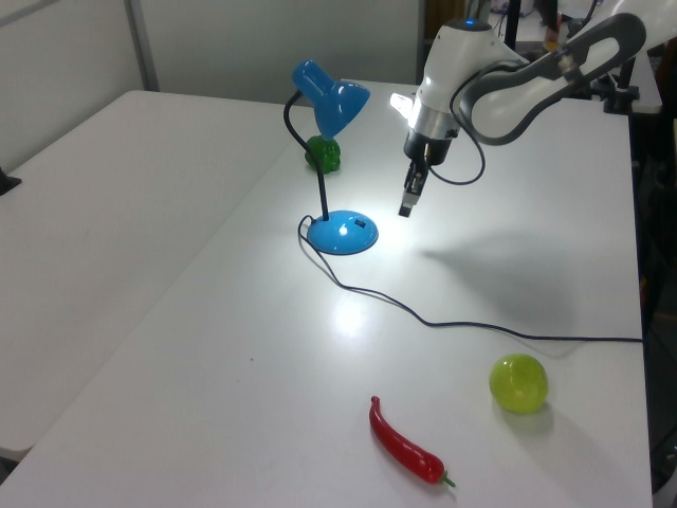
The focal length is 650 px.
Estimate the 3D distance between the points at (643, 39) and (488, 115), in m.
0.216
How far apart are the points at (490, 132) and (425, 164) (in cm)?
18.1
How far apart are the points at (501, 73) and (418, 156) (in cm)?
20.5
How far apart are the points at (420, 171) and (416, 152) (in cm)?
3.5
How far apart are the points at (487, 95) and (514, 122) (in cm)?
5.4
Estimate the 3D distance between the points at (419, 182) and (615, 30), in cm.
38.9
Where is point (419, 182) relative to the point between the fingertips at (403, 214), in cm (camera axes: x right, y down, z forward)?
1.8, -4.9, -8.7
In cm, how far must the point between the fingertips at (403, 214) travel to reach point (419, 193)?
10.8
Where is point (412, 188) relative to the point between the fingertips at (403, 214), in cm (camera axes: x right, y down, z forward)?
0.4, -3.7, -10.2
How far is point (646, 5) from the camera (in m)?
0.827
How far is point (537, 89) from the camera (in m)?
0.881
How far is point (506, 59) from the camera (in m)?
0.970
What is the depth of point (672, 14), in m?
0.828
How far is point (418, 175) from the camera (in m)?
1.099
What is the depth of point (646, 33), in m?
0.837
